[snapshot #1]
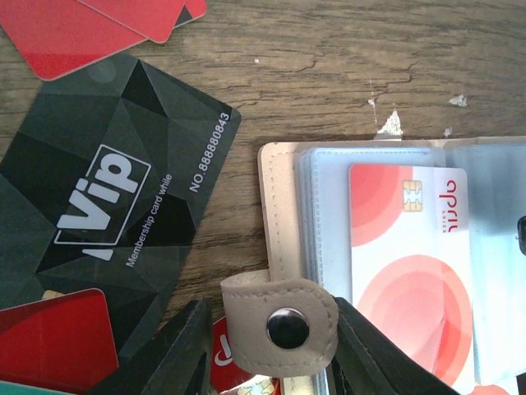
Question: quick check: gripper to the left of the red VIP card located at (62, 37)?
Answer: No.

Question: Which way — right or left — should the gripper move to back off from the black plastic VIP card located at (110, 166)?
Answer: Right.

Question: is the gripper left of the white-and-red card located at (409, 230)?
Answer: Yes.

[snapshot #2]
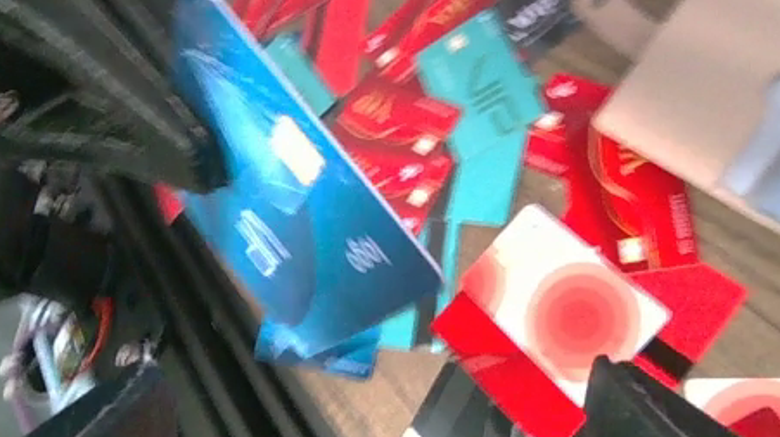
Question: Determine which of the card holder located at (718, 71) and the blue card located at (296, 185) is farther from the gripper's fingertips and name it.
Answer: The card holder.

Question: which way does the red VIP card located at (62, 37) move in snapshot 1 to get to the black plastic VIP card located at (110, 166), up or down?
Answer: Down.

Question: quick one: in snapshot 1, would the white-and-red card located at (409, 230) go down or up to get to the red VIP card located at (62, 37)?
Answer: Up.

